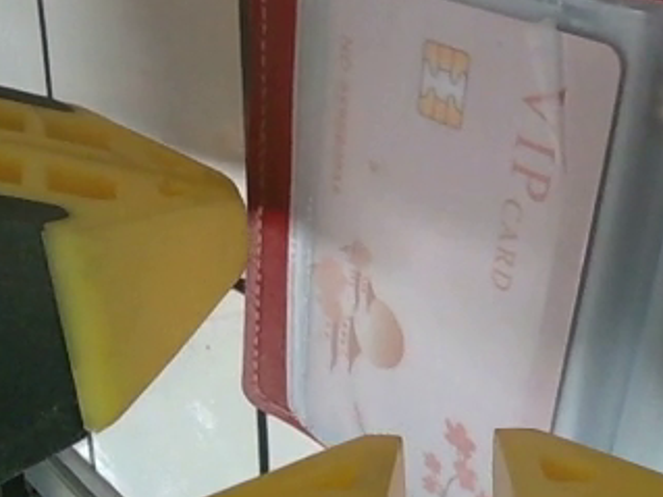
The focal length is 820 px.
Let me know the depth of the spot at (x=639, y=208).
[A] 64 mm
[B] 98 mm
[B]
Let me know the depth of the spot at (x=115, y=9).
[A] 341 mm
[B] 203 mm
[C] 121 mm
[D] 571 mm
[B]
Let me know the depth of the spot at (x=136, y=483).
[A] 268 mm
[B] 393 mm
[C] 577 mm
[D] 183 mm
[A]
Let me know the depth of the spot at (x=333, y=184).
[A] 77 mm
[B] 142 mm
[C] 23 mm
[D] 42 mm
[B]
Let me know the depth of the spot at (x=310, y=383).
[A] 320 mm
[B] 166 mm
[B]
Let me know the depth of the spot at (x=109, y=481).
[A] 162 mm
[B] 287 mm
[B]
